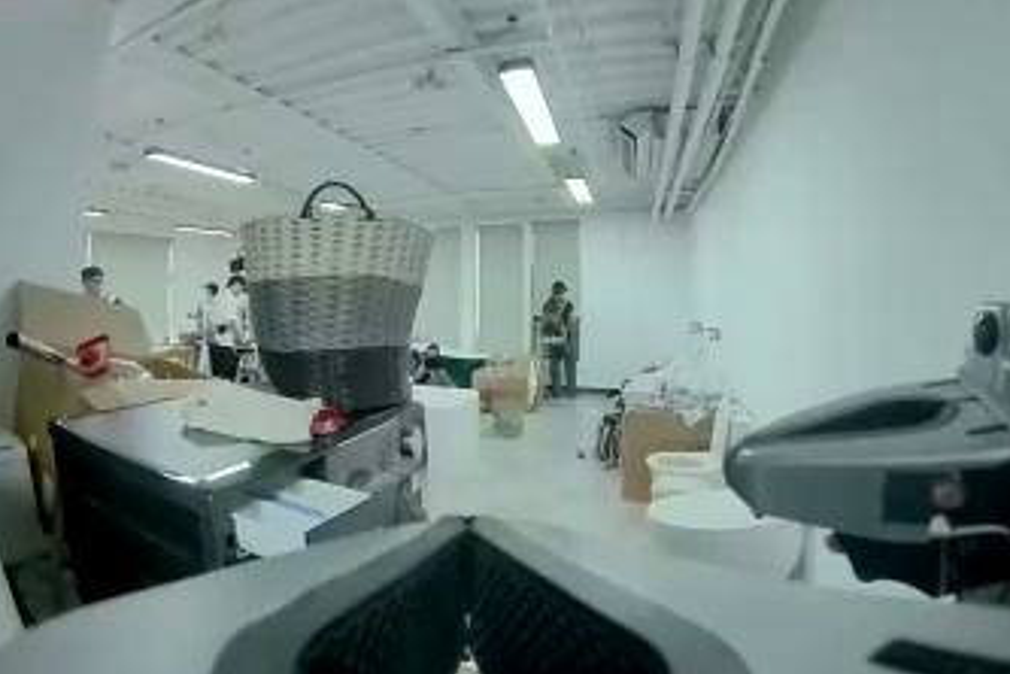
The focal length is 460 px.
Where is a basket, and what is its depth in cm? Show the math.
Location: (338, 280)
Edges: (248, 283), (413, 308)
Size in the image = √((413 − 248)² + (308 − 283)²) = 167 px
Actual size ≈ 35.7 cm
Distance from the camera = focal length × actual size / size in the image = 460 × 35.7 / 167 = 98.3 cm
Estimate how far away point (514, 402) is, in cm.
460.7
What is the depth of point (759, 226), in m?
2.46
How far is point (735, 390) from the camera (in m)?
2.95
